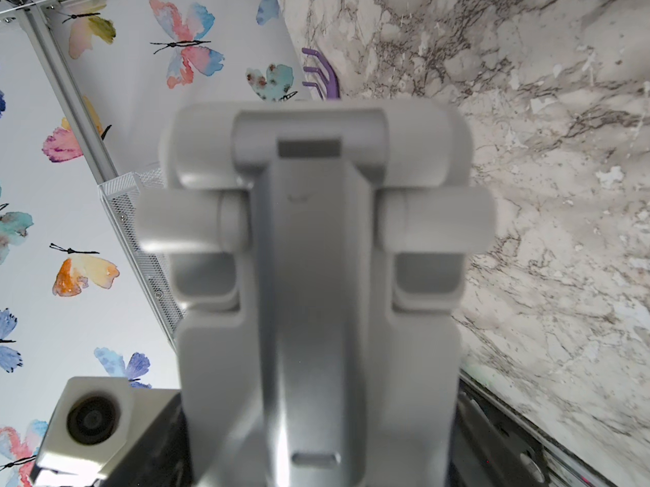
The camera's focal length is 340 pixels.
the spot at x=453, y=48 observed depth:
10.8 in
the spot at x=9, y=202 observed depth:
22.3 in
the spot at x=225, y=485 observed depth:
3.1 in
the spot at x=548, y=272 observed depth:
11.4 in
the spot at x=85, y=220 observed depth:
23.8 in
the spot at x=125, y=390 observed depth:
6.5 in
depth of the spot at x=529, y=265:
12.0 in
